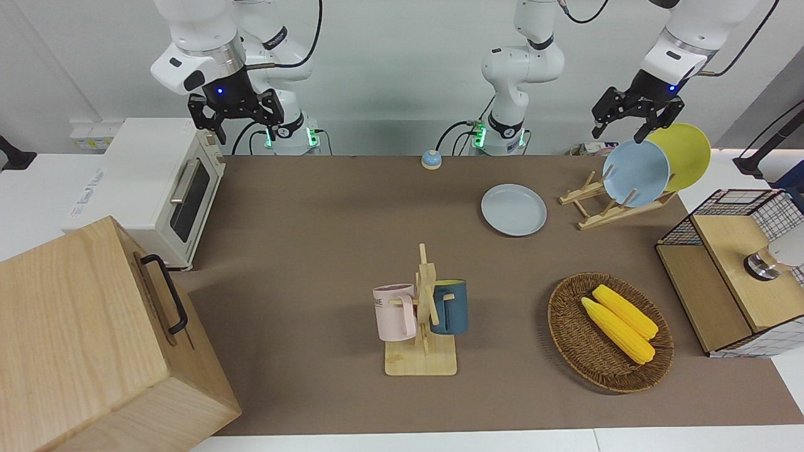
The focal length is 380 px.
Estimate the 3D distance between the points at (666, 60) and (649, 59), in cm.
2.4
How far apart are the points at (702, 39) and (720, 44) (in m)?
0.035
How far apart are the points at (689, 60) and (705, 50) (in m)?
0.024
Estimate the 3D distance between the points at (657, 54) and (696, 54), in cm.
5.4
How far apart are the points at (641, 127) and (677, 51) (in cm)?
20.0
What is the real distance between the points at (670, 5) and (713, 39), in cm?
8.4
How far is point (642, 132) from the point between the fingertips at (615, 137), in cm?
4.8
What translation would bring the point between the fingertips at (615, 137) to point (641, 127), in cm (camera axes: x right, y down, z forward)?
4.5, -1.6, -1.3
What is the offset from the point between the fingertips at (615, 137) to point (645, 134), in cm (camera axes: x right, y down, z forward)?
4.7, -0.1, -2.2
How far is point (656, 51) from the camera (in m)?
0.608
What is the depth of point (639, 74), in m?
0.679
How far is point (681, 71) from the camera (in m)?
0.590
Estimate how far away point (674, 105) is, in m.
0.713
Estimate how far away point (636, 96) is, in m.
0.697
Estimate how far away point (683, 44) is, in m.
0.593
